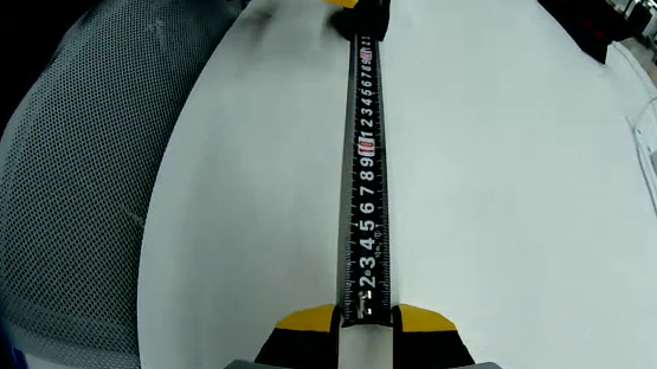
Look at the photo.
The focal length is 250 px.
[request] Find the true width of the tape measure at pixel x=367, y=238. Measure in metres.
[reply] 0.024 metres
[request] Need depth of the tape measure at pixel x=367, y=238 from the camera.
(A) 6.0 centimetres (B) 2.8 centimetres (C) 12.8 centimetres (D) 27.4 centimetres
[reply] C
